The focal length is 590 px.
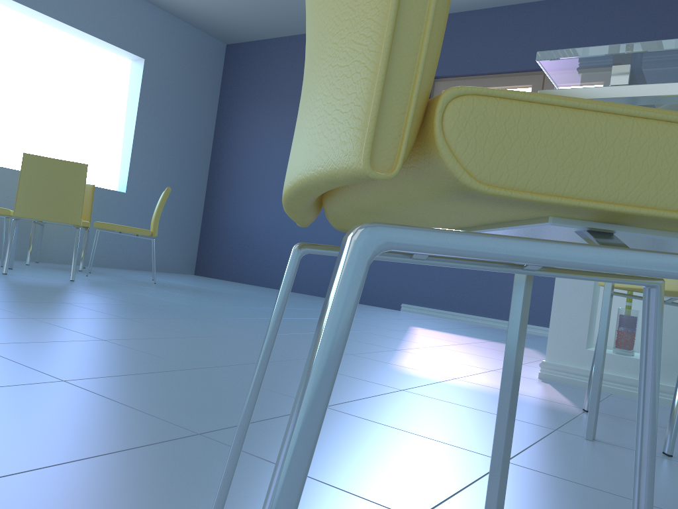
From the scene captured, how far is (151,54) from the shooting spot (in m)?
5.56

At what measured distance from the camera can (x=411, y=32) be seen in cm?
21

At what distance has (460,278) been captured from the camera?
15.1ft

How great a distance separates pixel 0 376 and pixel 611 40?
14.2 ft

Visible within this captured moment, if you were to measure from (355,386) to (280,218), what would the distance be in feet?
14.1

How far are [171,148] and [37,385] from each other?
16.6 feet

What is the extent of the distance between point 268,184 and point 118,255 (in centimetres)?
157

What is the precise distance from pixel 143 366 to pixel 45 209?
96.0 inches

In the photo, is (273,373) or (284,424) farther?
(273,373)

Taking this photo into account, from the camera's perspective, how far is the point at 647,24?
4.03 m

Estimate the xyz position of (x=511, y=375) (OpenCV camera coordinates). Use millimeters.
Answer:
(216, 151, 734)

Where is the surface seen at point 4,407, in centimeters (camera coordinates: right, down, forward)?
(-54, 25, 95)

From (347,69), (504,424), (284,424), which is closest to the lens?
(347,69)

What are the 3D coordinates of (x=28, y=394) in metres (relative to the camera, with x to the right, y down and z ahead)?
(-0.55, 0.25, 1.04)

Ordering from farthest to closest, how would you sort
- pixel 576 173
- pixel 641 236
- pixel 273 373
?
pixel 273 373, pixel 641 236, pixel 576 173

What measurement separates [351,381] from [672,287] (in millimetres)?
790

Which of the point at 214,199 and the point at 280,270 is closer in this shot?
the point at 280,270

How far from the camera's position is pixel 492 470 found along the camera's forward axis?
736 millimetres

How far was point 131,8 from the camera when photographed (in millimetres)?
5333

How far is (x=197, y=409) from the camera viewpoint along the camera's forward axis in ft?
3.55

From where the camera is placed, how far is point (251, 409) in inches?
21.3

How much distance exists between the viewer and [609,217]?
242 millimetres

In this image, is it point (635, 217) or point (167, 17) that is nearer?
point (635, 217)
